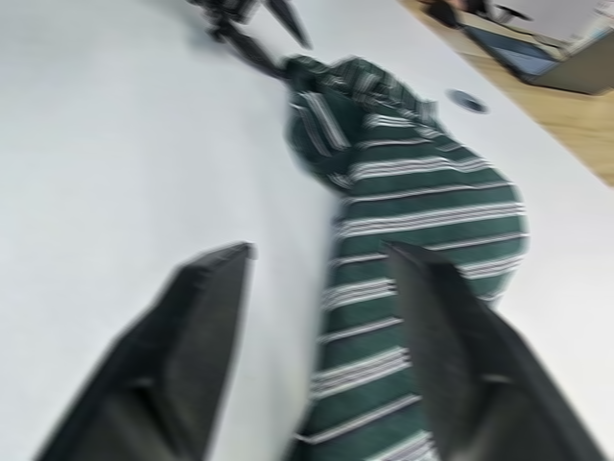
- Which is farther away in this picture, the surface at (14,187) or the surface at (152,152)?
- the surface at (152,152)
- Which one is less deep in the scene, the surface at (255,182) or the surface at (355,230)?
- the surface at (355,230)
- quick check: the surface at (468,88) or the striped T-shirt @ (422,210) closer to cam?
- the striped T-shirt @ (422,210)
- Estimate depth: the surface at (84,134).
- about 208 mm
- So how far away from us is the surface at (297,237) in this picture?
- about 205 mm
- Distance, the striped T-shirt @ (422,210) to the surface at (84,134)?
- about 246 mm
